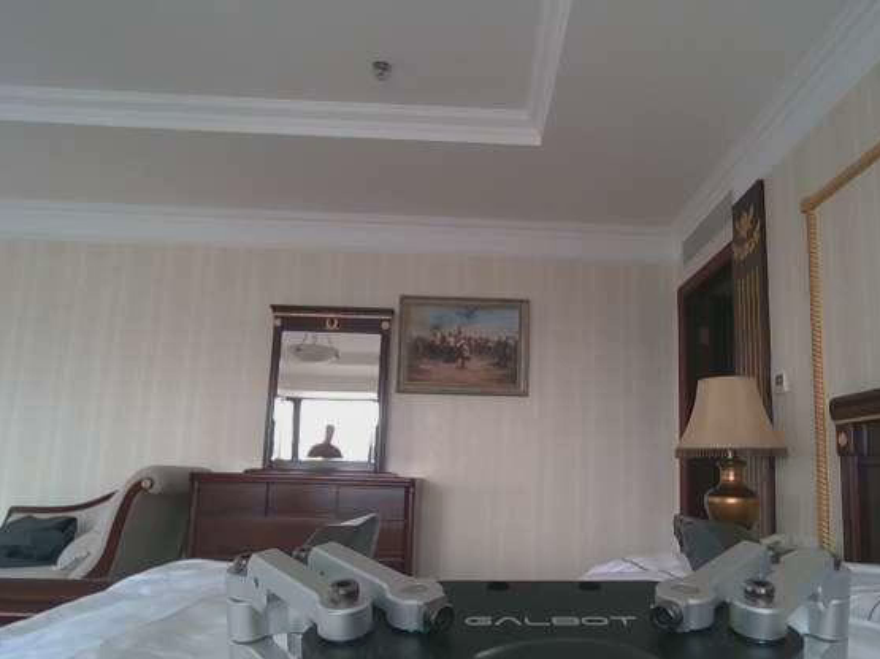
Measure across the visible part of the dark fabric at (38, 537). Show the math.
True size: about 24.4 cm
Opposite edges: (38, 517), (38, 564)
Size in the image = 564 - 517 = 47 px
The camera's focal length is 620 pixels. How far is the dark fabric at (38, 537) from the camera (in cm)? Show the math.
Distance from the camera = focal length * true size / size in the image = 620 * 24.4 / 47 = 321.9 cm
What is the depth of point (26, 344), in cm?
371.7
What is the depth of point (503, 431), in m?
3.779
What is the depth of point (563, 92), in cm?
260.5
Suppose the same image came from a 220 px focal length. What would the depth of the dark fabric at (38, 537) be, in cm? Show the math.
Distance from the camera = focal length * true size / size in the image = 220 * 24.4 / 47 = 114.2 cm
